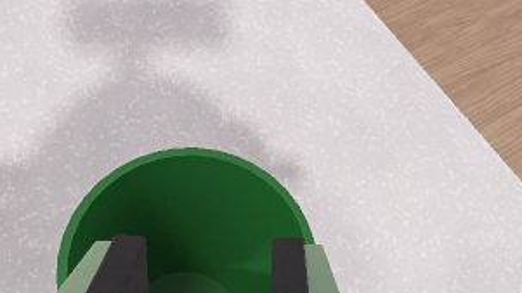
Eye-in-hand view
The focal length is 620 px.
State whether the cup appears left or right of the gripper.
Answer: left
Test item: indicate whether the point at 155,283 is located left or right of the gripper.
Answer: left
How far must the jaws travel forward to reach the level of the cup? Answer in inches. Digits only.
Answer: 5.2
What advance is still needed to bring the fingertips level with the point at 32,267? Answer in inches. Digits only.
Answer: 5.4
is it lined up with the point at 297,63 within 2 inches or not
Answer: Yes
